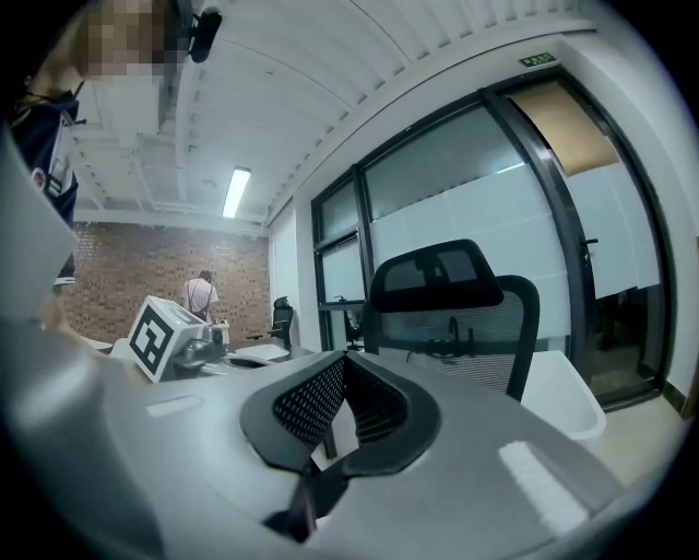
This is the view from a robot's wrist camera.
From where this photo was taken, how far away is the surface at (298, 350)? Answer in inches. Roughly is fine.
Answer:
~39 inches.
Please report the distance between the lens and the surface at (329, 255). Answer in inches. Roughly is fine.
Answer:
~88 inches.
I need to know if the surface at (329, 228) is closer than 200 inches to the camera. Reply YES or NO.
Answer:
YES.
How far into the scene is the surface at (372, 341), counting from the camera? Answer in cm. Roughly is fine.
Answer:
~55 centimeters.
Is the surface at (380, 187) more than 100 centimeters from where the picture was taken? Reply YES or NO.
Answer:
YES.
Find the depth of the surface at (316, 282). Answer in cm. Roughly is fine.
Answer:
~233 centimeters.
